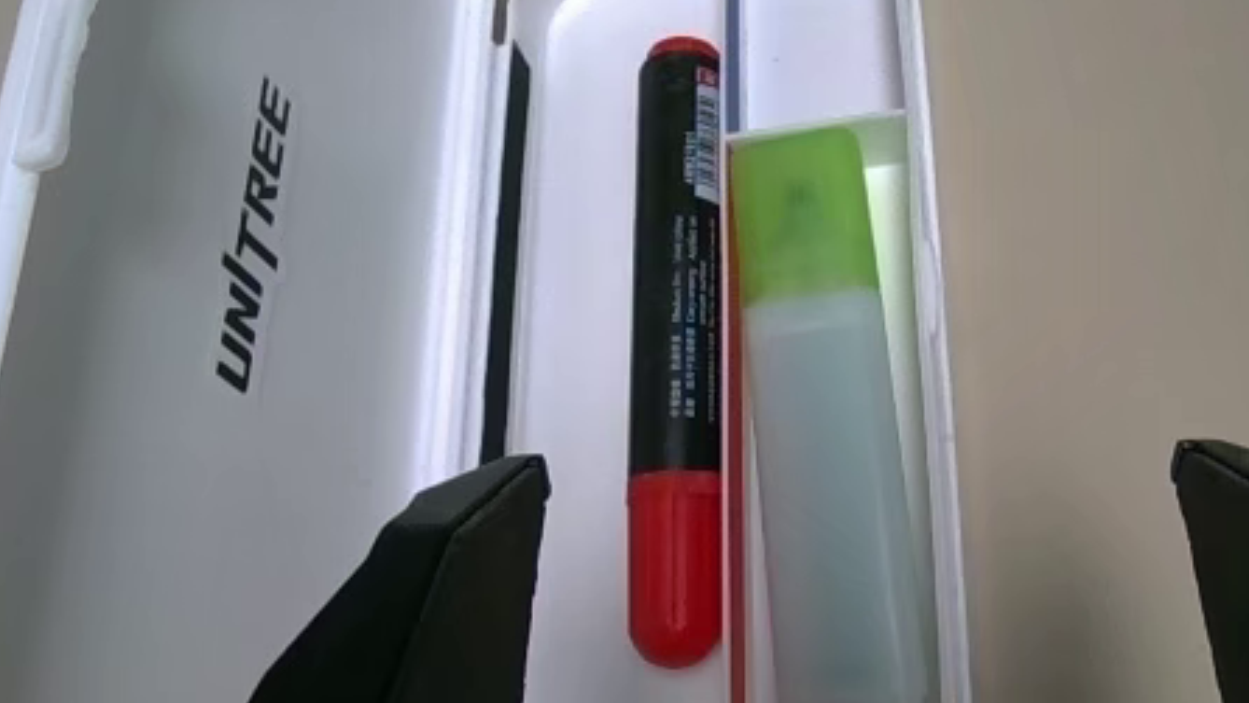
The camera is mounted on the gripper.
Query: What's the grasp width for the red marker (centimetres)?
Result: Approximately 1.6 cm
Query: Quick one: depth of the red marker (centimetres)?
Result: Approximately 19.9 cm
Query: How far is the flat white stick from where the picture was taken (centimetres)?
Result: Approximately 19.3 cm
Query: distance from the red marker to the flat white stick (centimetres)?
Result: Approximately 3.8 cm
